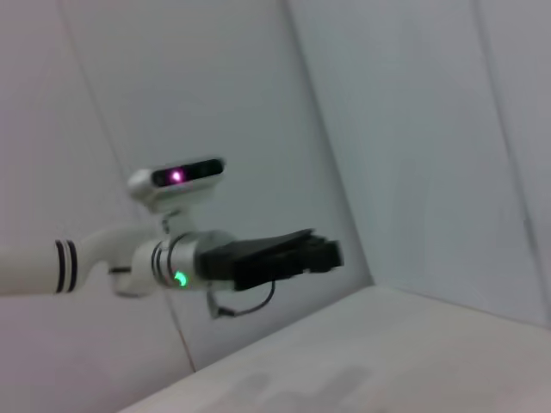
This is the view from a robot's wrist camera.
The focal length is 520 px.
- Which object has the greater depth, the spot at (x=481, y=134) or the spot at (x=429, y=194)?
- the spot at (x=429, y=194)
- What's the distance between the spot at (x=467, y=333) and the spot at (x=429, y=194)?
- 7.8 inches
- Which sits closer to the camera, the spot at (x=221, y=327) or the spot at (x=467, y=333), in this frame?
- the spot at (x=467, y=333)
